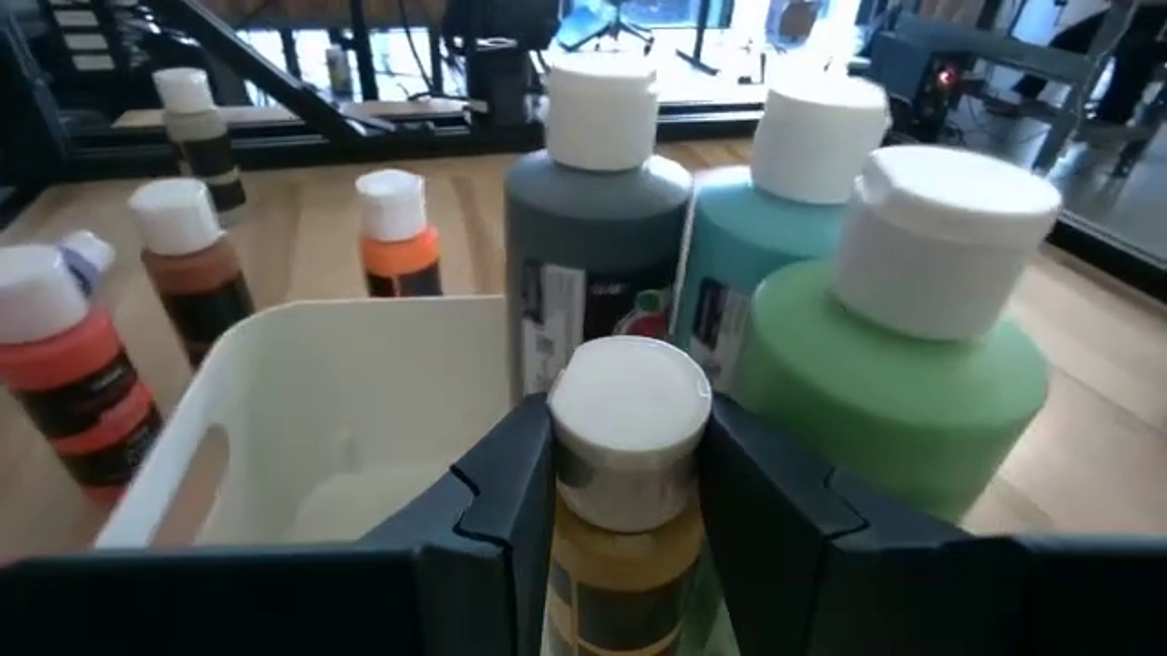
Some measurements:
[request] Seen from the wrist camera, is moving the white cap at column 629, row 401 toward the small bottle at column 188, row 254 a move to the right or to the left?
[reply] Left
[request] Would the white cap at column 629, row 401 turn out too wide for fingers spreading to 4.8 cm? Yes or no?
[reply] No
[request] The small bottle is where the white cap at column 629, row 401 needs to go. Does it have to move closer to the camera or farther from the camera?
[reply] Farther
